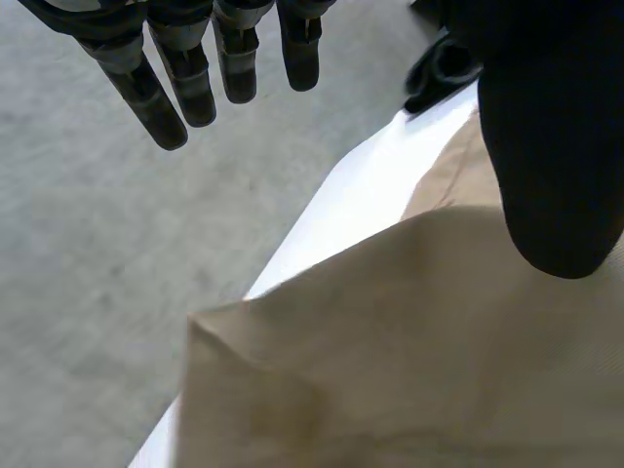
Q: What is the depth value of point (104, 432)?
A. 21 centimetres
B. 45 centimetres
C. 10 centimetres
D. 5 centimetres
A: B
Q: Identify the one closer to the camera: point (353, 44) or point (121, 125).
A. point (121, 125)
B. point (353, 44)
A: A
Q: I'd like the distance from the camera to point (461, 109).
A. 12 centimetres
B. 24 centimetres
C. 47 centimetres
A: C
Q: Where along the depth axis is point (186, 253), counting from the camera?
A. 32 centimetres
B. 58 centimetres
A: B
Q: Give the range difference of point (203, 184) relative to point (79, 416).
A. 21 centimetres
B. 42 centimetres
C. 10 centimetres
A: A
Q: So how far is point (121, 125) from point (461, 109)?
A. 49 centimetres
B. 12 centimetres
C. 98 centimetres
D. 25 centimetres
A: A
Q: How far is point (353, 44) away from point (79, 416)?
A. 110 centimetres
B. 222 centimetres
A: A
